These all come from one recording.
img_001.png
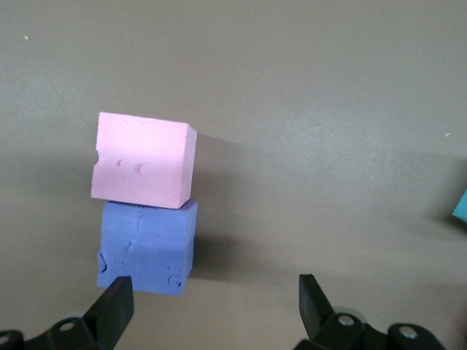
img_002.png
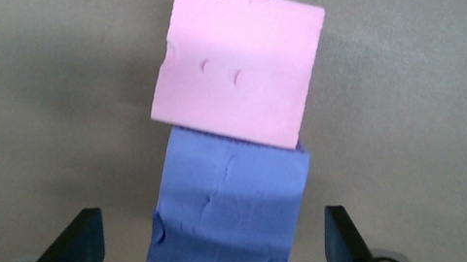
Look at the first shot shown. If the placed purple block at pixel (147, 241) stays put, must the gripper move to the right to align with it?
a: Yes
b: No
b: No
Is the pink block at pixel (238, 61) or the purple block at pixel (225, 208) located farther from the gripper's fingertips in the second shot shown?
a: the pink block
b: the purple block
a: the pink block
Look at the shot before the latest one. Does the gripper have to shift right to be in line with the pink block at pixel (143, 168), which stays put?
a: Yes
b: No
b: No
